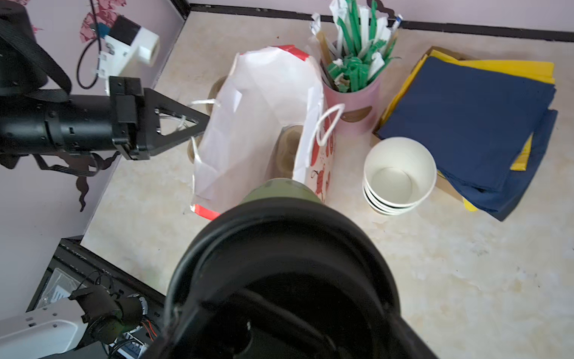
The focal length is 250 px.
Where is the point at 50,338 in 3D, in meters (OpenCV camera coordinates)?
(-0.342, 0.216, 0.372)

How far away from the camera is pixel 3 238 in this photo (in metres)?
0.570

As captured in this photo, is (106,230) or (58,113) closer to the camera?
(58,113)

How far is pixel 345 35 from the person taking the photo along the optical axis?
0.399 m

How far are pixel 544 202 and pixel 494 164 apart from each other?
12.4cm

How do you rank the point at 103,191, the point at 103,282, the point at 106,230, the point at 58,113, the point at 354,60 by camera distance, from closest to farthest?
the point at 58,113 < the point at 354,60 < the point at 103,282 < the point at 106,230 < the point at 103,191

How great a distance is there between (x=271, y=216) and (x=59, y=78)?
0.922 ft

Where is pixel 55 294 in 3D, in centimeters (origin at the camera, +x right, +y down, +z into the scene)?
(-57.3, 26.5, 63.1)

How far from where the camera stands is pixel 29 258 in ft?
2.058

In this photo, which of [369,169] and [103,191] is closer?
[369,169]

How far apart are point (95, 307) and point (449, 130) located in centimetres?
66.9

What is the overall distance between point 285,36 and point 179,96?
0.327m

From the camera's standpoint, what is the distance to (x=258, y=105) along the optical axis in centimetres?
41.8

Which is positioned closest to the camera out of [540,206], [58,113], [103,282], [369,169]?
[58,113]

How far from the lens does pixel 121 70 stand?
285 millimetres

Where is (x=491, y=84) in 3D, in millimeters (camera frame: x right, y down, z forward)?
(359, -156, 444)

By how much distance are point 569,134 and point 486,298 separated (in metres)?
0.305

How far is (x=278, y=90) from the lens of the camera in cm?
41.1

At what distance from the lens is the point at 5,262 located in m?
0.585

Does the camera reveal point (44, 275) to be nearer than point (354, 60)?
No

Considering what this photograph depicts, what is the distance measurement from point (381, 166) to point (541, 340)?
0.334 metres

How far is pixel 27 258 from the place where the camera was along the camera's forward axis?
623 millimetres

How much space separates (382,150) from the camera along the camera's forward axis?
366mm
